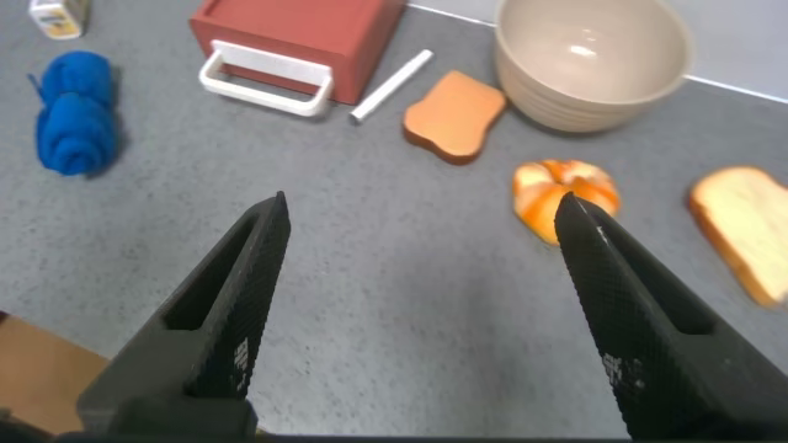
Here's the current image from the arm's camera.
Report the depth value at the toast at (736, 197).
Answer: 16.2 inches
will need to grip the handle at (310, 73), how wide is it
Answer: 2.5 inches
What distance is the handle at (310, 73) from the camera at?
Answer: 17.7 inches
wondering how long the handle at (310, 73) is
Answer: 6.0 inches
